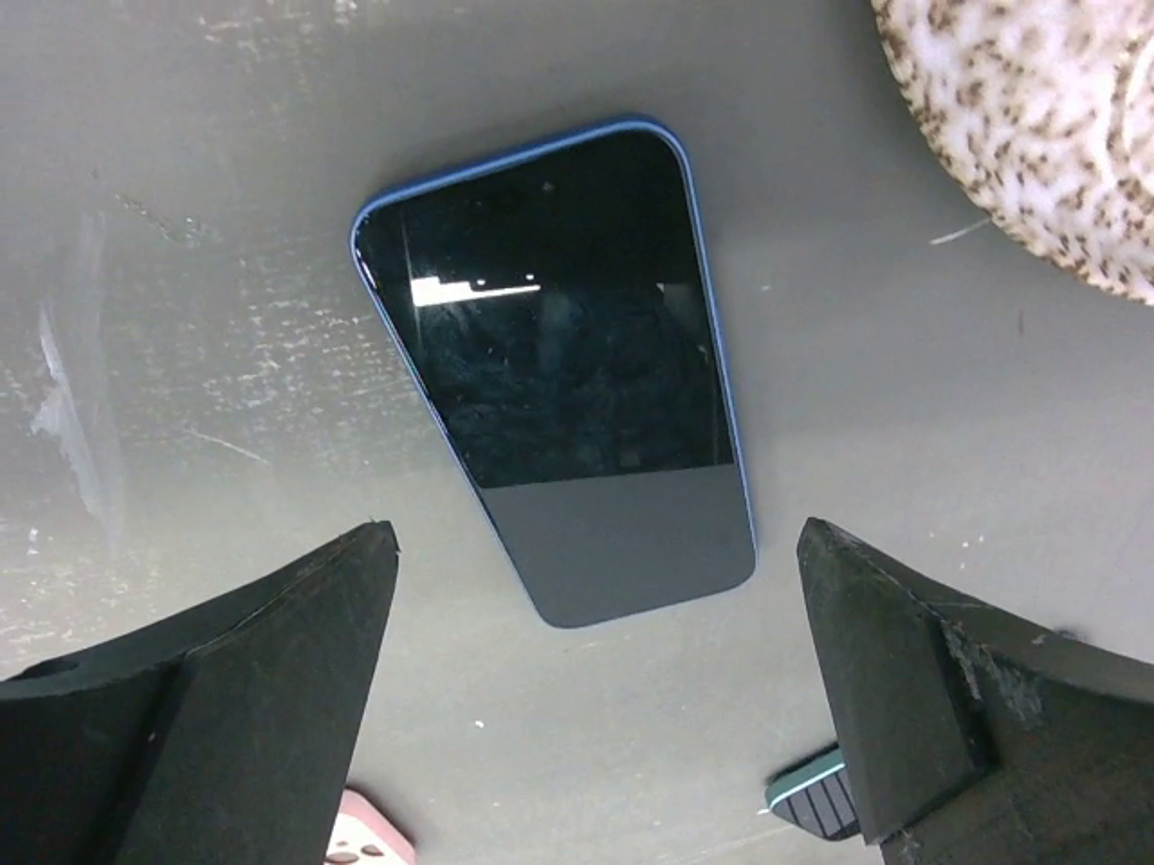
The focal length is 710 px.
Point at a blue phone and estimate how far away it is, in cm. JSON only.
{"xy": [534, 274], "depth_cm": 15.4}
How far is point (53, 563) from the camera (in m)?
0.200
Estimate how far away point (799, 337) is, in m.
0.179
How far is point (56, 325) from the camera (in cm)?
15.7
